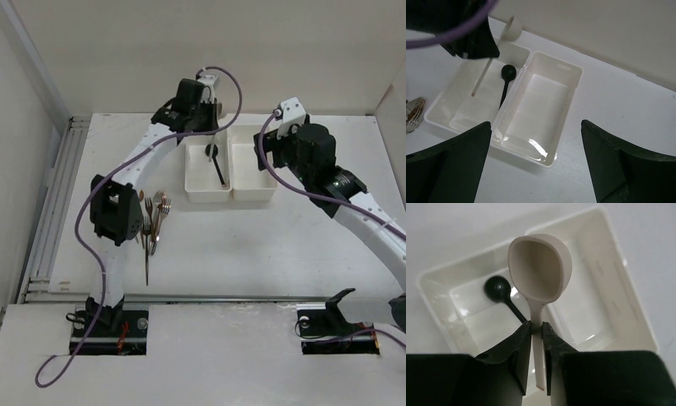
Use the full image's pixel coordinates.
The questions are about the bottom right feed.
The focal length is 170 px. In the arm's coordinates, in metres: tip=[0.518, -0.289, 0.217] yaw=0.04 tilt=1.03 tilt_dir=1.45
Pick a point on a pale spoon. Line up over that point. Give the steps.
Pale spoon: at (540, 266)
Going straight down, the gripper lands at: (535, 324)
Offset right in the picture ≈ -0.003 m
Offset up in the picture ≈ 0.042 m
Picture right, in the arm's axes = (cos(yaw), sin(yaw)) = (cos(0.04), sin(0.04)) = (0.999, 0.040)
Picture up, in the arm's axes = (-sin(yaw), cos(yaw)) = (-0.040, 0.999)
Move = offset right × picture right + offset up × picture up = -0.003 × (0.999, 0.040) + 0.042 × (-0.040, 0.999) = (-0.005, 0.042) m
New position = tip + move = (0.518, -0.289) + (-0.005, 0.042) = (0.513, -0.247) m
Length of the move = √((-0.005)² + 0.042²) = 0.042 m
Already lined up (within 0.02 m)? 0.042 ≥ 0.02, so no
